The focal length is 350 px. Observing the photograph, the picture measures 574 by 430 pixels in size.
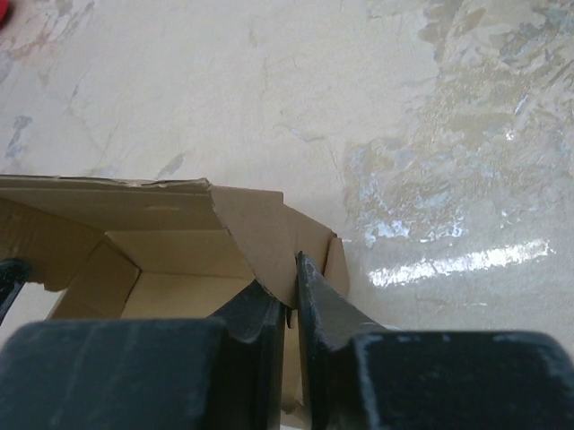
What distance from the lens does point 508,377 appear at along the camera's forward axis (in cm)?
3.0

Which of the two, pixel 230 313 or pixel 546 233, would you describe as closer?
pixel 230 313

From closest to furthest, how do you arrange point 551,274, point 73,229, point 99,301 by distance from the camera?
point 551,274, point 73,229, point 99,301

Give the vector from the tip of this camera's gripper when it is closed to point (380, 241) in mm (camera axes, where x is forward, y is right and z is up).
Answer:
(88, 60, 4)

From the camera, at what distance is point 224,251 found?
233 millimetres

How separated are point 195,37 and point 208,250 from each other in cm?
24.2

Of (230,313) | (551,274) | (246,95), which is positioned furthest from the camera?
(246,95)

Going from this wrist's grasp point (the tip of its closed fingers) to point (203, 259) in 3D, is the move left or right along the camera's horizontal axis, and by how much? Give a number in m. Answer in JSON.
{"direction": "left", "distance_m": 0.062}

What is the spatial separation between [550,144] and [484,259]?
8.5 centimetres

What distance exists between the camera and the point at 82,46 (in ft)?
1.371

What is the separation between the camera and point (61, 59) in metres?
0.424

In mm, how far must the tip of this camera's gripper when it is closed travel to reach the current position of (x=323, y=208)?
114

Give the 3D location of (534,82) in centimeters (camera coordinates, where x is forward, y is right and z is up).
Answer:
(23.3, 16.1, 9.2)

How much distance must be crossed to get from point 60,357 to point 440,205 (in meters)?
0.233

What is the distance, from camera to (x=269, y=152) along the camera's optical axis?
11.29 inches

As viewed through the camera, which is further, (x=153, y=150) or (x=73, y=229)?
(x=153, y=150)

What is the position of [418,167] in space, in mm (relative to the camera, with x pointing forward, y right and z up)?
(243, 86, 36)

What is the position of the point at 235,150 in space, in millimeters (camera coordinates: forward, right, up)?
(299, -50, 59)

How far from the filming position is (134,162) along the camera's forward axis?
1.096 feet

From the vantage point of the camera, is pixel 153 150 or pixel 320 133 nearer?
pixel 320 133

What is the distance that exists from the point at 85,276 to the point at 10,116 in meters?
0.320

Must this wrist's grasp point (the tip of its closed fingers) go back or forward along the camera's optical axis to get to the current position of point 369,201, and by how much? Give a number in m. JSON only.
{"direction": "forward", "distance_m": 0.098}

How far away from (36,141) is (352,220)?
14.72 inches

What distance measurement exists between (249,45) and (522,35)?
22.1 centimetres

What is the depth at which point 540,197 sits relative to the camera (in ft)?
0.699

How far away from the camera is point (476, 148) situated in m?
0.234

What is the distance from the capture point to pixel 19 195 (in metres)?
0.180
